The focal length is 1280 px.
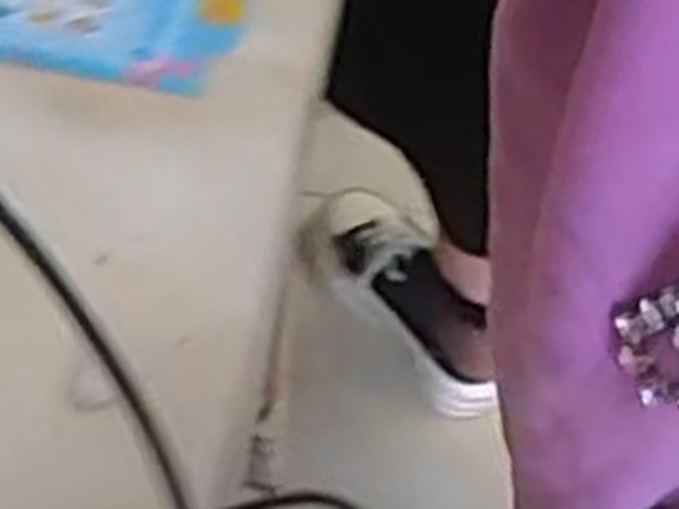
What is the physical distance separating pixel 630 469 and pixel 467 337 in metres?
0.768

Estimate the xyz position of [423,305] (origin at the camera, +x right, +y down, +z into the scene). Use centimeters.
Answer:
(6.8, 4.1, 104.5)

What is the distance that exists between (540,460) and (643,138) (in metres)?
0.096

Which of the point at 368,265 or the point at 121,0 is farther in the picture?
the point at 368,265

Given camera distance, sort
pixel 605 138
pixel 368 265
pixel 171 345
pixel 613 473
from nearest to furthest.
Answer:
pixel 605 138 < pixel 613 473 < pixel 171 345 < pixel 368 265

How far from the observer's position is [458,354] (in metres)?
1.042

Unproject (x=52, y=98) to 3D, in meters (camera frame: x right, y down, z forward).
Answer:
(-0.128, -0.070, 0.570)

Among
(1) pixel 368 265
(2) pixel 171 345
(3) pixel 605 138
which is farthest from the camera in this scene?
(1) pixel 368 265

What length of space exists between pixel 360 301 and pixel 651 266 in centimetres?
84.7

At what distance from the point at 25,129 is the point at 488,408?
22.66 inches

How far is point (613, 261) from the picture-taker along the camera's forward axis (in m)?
0.237

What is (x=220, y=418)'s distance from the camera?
478 mm

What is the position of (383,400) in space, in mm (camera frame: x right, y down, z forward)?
(36, 121, 1065)

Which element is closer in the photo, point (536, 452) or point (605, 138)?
point (605, 138)

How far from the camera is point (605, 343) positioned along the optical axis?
24.6 centimetres

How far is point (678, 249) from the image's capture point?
0.229 m

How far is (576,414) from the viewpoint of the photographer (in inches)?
10.38

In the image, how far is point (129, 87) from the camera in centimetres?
58.0

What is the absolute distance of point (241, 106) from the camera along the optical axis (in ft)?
1.932

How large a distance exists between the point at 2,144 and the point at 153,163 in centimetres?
6.4

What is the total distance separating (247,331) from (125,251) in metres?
0.062

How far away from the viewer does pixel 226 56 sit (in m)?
0.605

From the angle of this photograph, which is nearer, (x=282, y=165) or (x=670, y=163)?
(x=670, y=163)
